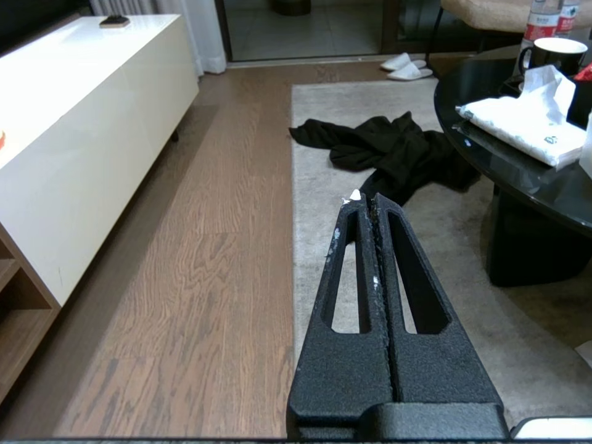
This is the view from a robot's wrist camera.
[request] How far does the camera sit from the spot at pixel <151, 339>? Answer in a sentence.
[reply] Looking through the camera, the spot at pixel <151, 339> is about 906 mm away.
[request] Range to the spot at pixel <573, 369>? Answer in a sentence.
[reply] The z-distance from the camera to the spot at pixel <573, 369> is 744 mm.
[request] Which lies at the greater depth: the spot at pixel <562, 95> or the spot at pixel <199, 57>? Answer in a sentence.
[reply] For the spot at pixel <562, 95> versus the spot at pixel <199, 57>, the deeper object is the spot at pixel <199, 57>.
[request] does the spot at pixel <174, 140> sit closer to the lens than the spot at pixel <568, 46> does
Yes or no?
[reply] No.
